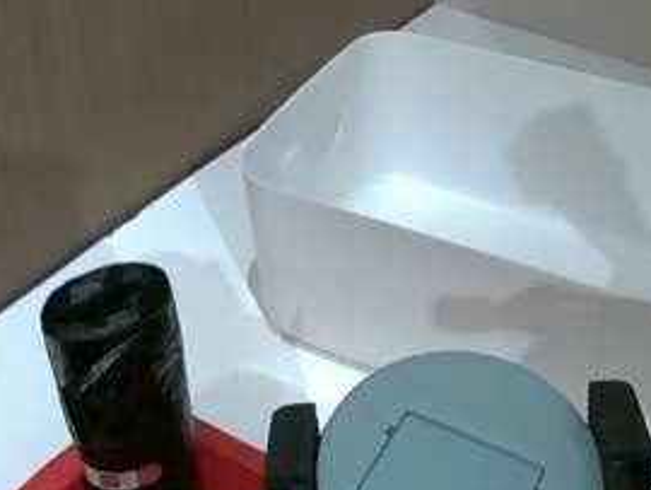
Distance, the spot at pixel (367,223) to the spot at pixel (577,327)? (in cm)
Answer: 11.2 centimetres
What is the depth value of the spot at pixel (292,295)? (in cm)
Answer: 53.9 centimetres
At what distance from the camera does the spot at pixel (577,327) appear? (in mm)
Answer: 450 millimetres
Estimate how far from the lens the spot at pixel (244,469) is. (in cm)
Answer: 42.0 centimetres
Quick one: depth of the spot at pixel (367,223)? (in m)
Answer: 0.472 metres
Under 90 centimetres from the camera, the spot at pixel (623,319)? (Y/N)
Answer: Y
